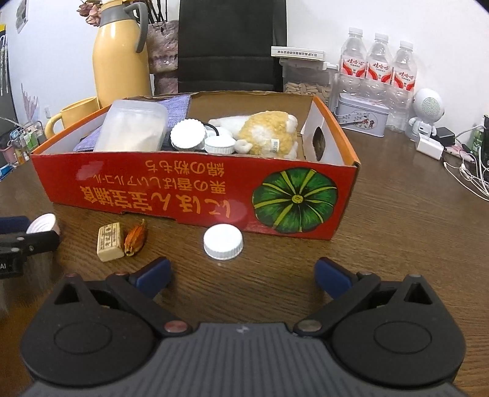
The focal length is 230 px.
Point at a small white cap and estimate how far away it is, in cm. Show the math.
Location: (223, 239)
Edge pixels: (203, 243), (242, 240)
Apparent size = √((242 − 203)² + (243 − 240)²) = 39 px
Actual size ≈ 2.9 cm
Distance from the camera = focal length × actual size ÷ apparent size = 230 × 2.9 ÷ 39 = 17.1 cm
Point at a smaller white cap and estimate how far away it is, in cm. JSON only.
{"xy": [354, 30], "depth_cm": 35.0}
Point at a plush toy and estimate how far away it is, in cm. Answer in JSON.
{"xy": [265, 134], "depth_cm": 19.9}
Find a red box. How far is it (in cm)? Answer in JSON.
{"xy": [299, 197], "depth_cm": 15.1}
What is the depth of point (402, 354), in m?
0.036
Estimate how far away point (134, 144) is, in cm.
18.9
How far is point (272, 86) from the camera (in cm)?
43.1
